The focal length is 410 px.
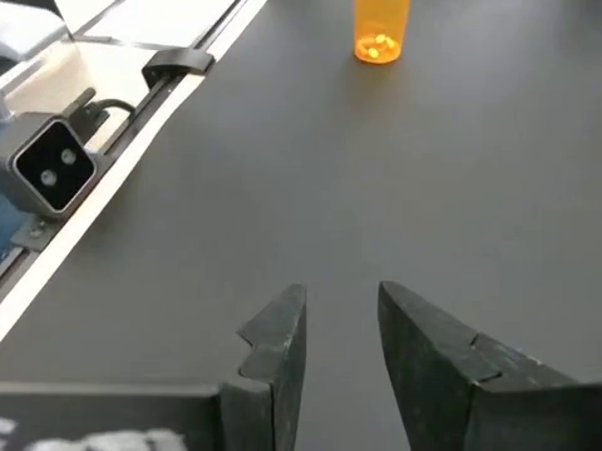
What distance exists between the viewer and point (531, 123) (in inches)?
10.85

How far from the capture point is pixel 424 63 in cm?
32.6

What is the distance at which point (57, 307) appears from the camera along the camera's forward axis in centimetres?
21.3

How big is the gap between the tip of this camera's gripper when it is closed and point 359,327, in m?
0.094

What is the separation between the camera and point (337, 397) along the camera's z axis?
177 millimetres

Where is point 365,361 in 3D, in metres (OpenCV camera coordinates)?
(0.030, 0.062, 0.186)

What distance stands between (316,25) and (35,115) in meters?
0.250

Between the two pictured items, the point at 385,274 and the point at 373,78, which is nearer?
the point at 385,274

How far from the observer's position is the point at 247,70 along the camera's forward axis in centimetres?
33.5

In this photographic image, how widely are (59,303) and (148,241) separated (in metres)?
0.055

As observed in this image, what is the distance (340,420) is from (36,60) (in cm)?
236.0

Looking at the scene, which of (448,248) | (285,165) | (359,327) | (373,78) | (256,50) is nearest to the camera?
(359,327)

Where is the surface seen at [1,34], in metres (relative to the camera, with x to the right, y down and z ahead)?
(-0.389, -0.249, 0.528)

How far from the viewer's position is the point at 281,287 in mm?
211

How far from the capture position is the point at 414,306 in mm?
87

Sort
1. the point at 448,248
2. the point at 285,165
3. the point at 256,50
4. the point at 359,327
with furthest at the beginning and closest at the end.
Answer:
the point at 256,50 > the point at 285,165 > the point at 448,248 > the point at 359,327

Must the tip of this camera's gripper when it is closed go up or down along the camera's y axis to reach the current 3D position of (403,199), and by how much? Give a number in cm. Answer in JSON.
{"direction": "up", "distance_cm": 3.4}

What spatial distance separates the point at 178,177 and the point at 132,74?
181.8 centimetres

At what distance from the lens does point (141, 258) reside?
22.8 cm

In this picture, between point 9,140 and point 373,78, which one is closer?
point 9,140

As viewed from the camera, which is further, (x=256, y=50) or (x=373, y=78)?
(x=256, y=50)

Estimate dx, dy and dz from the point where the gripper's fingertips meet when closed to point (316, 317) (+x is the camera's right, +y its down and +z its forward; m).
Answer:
(-0.003, 0.026, 0.092)

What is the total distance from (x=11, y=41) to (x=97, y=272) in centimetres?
47.1

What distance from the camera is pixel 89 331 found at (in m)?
0.203

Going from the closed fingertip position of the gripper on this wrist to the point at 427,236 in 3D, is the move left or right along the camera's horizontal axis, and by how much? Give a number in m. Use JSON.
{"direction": "right", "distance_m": 0.059}

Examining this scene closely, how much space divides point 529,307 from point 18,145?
27.3 centimetres

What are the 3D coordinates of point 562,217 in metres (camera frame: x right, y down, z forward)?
(0.148, -0.005, 0.227)
